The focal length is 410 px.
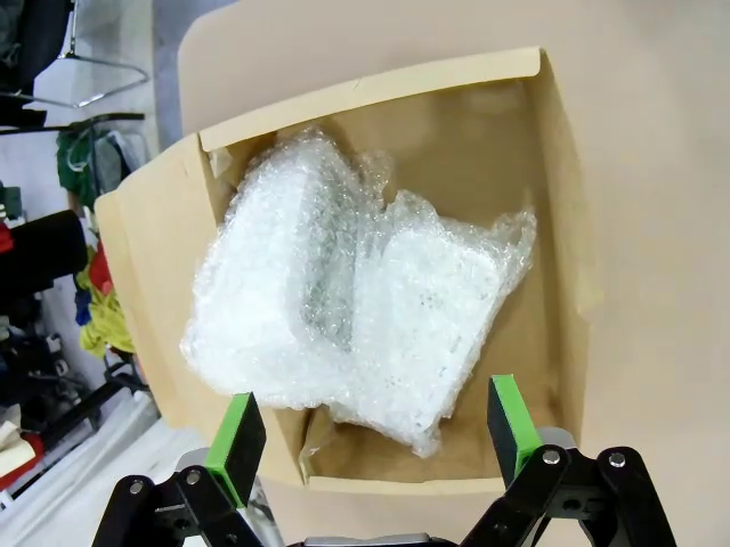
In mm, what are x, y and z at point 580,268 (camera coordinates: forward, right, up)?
(194, 108, 6)

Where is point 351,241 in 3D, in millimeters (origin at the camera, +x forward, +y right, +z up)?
(232, -9, 22)

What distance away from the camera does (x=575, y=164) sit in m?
0.17

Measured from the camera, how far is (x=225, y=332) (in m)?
0.17

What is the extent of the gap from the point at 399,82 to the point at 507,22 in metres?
0.12

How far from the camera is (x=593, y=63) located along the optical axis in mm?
216

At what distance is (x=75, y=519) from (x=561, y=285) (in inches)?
61.21

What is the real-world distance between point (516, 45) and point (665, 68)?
0.355 ft

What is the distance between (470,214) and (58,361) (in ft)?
8.00

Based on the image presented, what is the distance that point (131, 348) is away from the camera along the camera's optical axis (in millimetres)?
1317

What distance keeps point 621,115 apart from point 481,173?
4.16 inches

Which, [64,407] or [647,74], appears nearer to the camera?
[647,74]

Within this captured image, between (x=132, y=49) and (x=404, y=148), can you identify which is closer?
(x=404, y=148)

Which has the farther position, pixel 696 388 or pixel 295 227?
pixel 696 388

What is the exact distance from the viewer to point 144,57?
124.2 cm

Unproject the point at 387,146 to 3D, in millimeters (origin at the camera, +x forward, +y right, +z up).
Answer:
(267, 12, 89)

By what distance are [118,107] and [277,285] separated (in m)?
1.65

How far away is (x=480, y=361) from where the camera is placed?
29.4 cm

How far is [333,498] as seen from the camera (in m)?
0.38

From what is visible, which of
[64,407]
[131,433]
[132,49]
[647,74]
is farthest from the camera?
[64,407]

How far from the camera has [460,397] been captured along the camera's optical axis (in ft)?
1.00

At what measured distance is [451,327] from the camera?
23.6cm

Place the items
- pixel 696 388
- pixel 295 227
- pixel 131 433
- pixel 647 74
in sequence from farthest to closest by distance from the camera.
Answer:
pixel 131 433 > pixel 696 388 > pixel 647 74 > pixel 295 227
